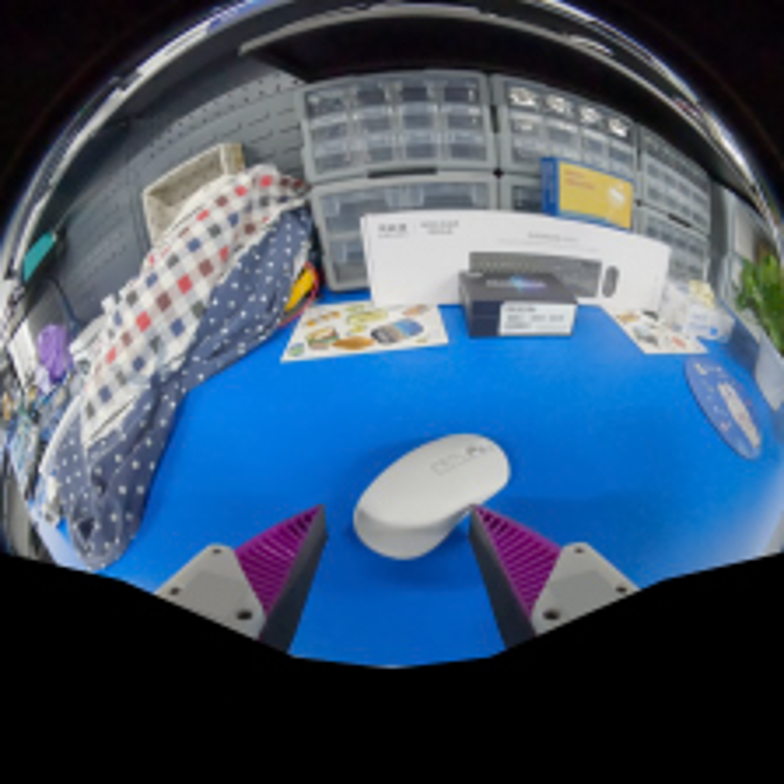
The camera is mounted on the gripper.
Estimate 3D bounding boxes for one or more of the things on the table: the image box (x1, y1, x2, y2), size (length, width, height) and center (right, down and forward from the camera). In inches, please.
- white computer mouse: [354, 434, 511, 560]; [4.4, 2.3, 1.2]; [1.1, 2.8, 8.0] in

